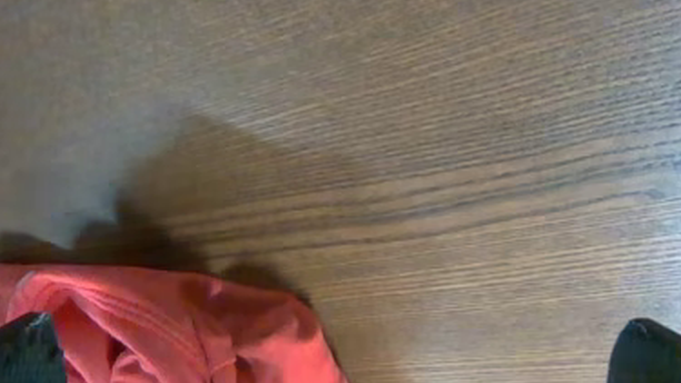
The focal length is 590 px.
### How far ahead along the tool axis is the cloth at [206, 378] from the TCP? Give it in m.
0.109 m.

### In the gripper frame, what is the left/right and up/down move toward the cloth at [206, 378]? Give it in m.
0.055 m left, then 0.126 m down.

